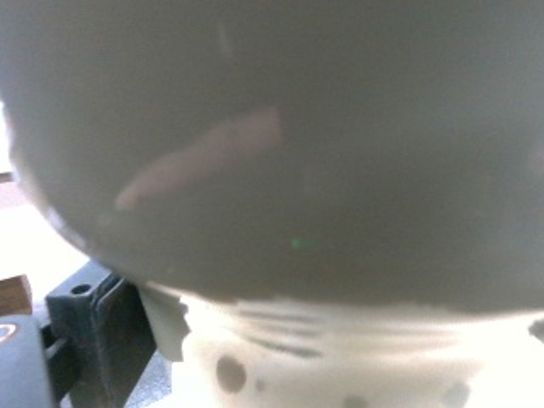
more remote of the spot at [186, 339] and the spot at [21, 223]	the spot at [21, 223]
the spot at [284, 374] depth	2.6 inches
distance from camera to the spot at [19, 247]	49.4 inches
depth of the spot at [67, 376]	2.8 inches
lens-to-spot at [342, 373] distance	2.5 inches
depth to the spot at [24, 322]	2.8 inches
